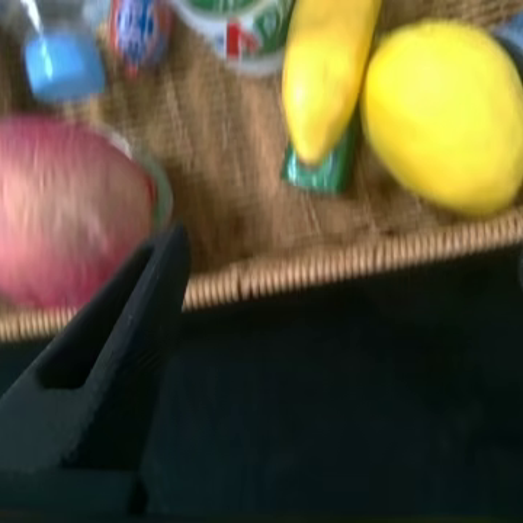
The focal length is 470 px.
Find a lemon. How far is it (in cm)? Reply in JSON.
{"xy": [446, 109], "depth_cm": 17.4}
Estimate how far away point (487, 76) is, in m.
0.175
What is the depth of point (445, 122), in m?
0.175
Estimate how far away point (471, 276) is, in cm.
24.0
